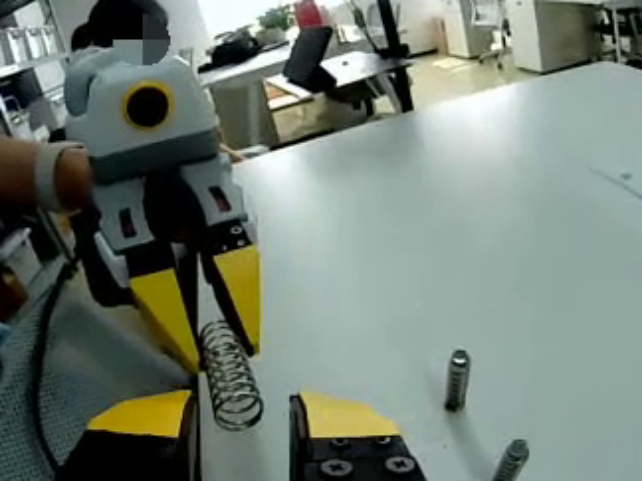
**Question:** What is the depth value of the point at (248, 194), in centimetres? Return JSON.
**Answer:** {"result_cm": 68.4}

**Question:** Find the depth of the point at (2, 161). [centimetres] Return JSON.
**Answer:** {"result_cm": 28.1}

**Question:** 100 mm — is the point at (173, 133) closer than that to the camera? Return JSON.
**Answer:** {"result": false}

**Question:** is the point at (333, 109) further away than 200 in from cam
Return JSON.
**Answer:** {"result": false}

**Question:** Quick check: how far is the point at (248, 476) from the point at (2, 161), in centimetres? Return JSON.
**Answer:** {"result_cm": 33.0}

